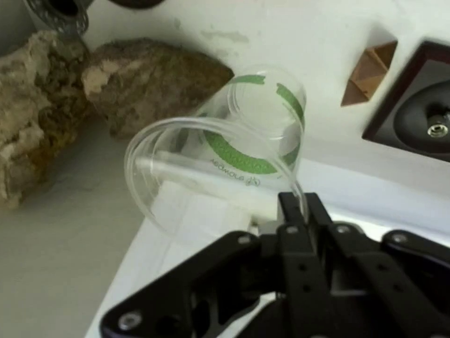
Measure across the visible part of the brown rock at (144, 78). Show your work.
True size: about 11.2 cm
Edge pixels: (90, 102), (205, 53)
Apparent size = sqrt((205 - 90)^2 + (102 - 53)^2) = 125 px
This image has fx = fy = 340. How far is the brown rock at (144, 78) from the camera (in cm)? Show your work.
Distance from the camera = focal length * true size / apparent size = 340 * 11.2 / 125 = 30.5 cm
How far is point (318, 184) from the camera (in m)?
0.385
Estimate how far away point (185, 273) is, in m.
0.101
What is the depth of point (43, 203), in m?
0.374
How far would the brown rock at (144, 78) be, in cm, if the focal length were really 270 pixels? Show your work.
Distance from the camera = focal length * true size / apparent size = 270 * 11.2 / 125 = 24.2 cm
